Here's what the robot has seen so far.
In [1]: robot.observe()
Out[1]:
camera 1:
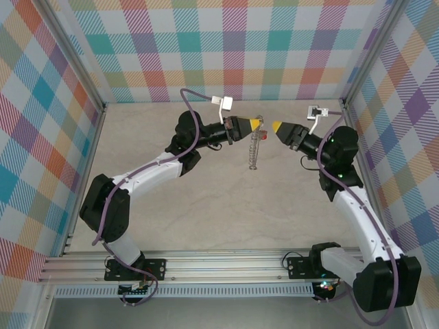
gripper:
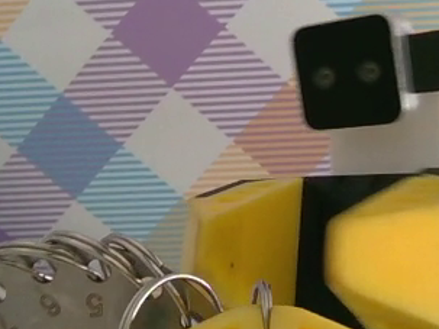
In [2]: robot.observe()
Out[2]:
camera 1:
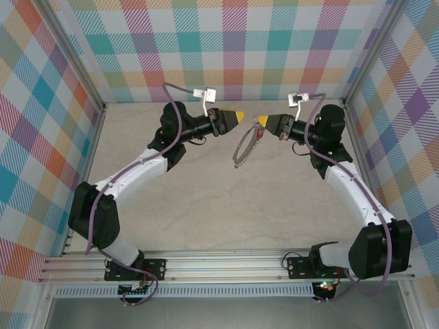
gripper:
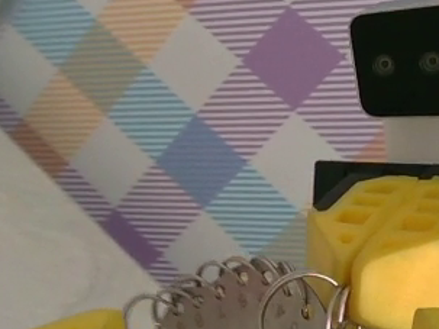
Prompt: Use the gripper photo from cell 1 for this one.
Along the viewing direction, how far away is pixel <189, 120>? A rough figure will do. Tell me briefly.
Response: Around 63 cm.

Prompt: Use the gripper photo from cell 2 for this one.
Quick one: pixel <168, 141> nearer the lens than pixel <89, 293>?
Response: No.

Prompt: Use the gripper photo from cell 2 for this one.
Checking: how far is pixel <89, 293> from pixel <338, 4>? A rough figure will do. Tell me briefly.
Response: 41 cm

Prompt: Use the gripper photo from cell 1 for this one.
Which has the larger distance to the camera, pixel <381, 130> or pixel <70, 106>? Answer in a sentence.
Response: It's pixel <70, 106>.

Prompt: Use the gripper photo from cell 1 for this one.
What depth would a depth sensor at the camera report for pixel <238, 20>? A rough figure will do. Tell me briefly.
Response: Estimated at 59 cm.

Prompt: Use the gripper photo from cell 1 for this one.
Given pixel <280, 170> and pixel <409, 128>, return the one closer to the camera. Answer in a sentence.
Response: Pixel <409, 128> is closer to the camera.

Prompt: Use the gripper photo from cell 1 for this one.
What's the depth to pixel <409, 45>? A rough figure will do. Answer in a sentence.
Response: Pixel <409, 45> sits about 20 cm away.

